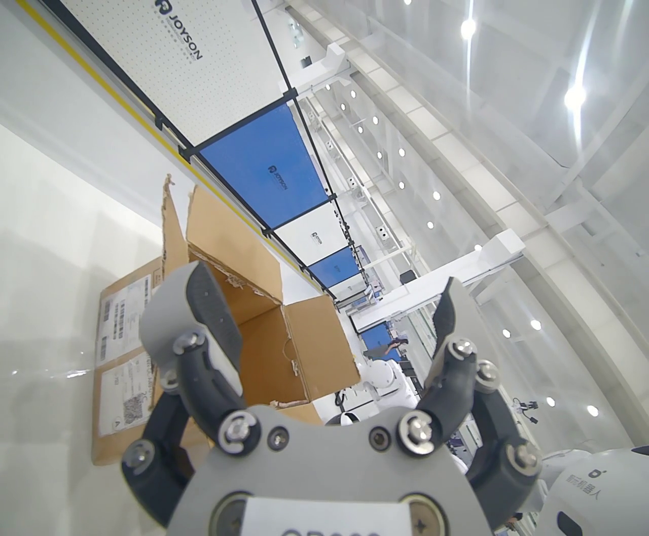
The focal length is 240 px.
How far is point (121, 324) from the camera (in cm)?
30.6
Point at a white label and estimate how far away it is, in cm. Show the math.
Position in the image: (127, 386)
Edges: (124, 429), (128, 361)
Size in the image = √((128 - 124)² + (429 - 361)²) = 68 px
Actual size ≈ 7.4 cm
Depth = focal length × actual size / size in the image = 240 × 7.4 / 68 = 26.1 cm
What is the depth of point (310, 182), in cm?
292.9
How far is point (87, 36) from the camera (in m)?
1.313
